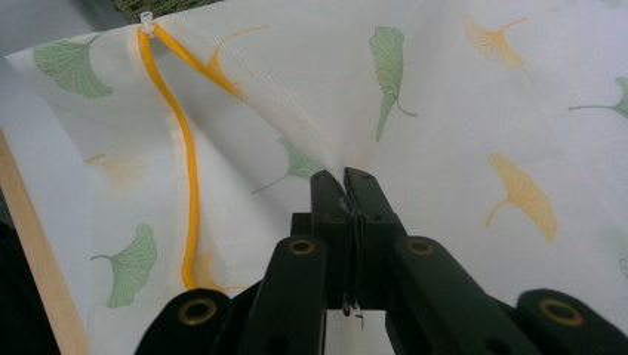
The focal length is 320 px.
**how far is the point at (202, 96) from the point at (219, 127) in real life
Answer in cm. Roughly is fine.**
about 3 cm

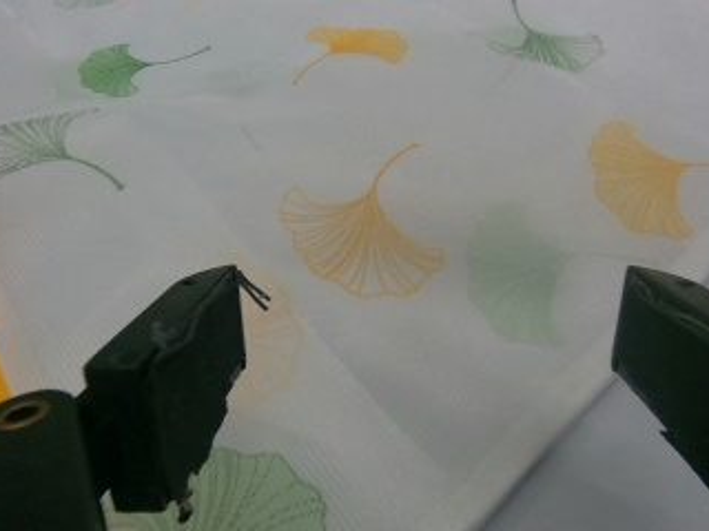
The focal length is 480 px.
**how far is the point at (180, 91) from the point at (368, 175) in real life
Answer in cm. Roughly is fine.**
about 11 cm

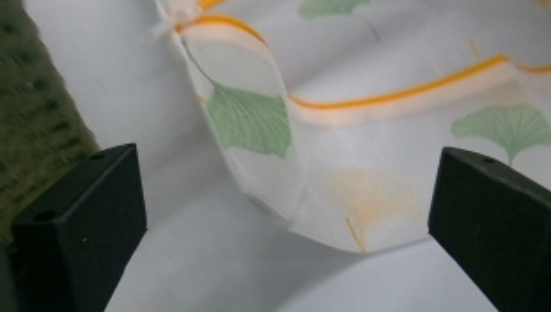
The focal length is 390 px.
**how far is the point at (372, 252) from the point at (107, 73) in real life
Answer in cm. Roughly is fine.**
about 17 cm

